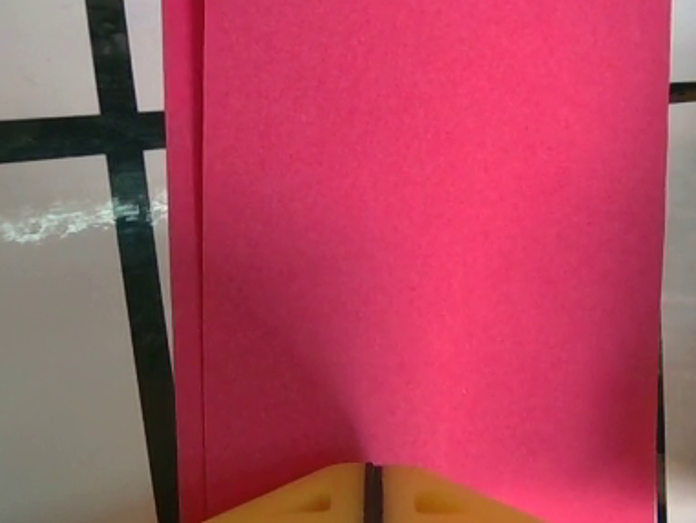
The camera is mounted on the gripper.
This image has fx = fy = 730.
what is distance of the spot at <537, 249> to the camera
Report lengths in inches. 4.6 inches
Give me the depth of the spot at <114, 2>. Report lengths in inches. 2.9 inches
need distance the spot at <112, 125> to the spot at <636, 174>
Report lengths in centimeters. 9.6 centimeters
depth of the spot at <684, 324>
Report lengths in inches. 5.8 inches
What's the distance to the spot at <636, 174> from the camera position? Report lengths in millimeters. 131 millimeters
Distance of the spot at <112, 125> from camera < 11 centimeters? Yep
